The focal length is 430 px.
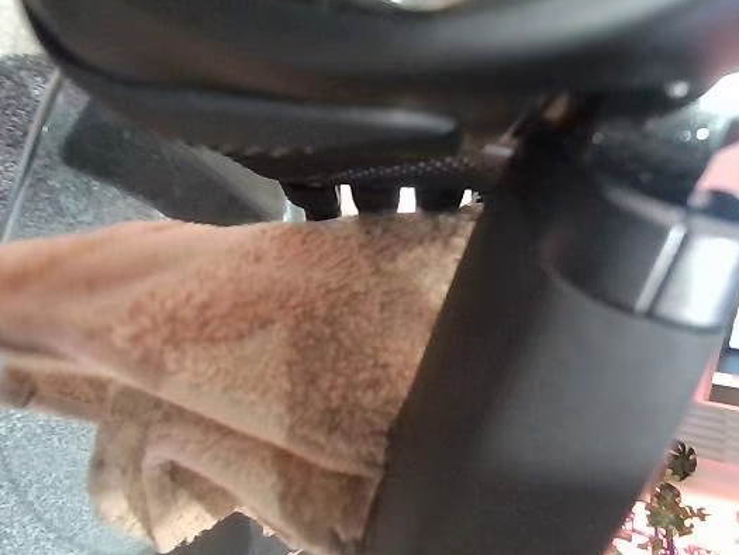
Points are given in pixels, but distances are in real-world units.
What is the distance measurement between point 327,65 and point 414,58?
0.034ft

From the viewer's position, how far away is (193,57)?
0.054 meters

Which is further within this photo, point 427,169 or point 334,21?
point 427,169

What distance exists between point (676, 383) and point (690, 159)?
2.7 centimetres

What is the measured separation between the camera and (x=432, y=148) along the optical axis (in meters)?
0.061

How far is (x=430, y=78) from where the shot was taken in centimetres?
5.0

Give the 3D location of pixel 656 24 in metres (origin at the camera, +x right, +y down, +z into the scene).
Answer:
(0.029, -0.026, 0.042)

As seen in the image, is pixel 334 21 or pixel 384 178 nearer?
pixel 334 21

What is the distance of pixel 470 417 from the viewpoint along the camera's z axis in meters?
0.059

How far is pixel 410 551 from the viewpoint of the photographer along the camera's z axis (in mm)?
74

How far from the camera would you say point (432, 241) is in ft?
0.268

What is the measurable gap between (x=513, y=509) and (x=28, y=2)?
0.091 metres

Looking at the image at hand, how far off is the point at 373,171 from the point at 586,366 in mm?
46

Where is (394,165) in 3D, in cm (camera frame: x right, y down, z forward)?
(0.4, -1.8, 7.0)

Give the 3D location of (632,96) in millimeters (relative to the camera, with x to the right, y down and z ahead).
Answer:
(30, -21, 48)

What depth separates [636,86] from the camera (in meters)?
0.047

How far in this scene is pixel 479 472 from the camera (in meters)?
0.060

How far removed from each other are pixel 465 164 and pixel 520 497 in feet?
0.166

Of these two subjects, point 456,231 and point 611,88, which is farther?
point 456,231

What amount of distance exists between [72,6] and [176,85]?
12 mm

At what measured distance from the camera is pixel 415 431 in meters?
0.071
